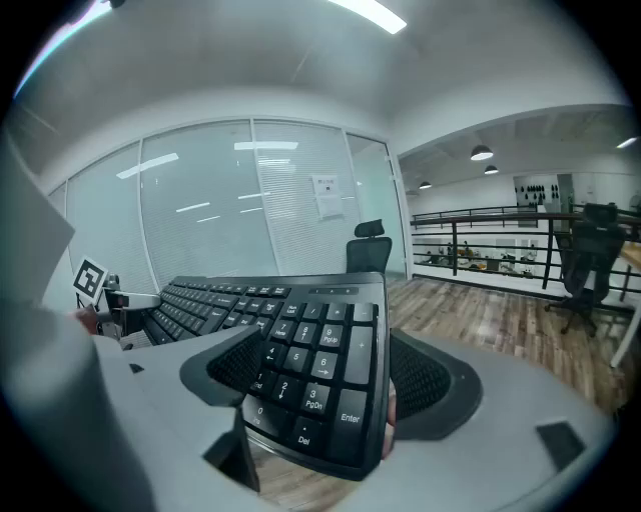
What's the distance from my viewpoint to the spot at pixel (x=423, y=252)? around 233 cm
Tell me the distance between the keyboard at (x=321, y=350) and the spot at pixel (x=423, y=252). around 287 cm
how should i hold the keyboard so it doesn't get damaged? grip it gently by the edges, off the keys
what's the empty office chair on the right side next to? the black railing
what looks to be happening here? someone is holding up a black keyboard with the grippers.
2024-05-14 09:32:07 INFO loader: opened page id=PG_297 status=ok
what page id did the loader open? PG_297
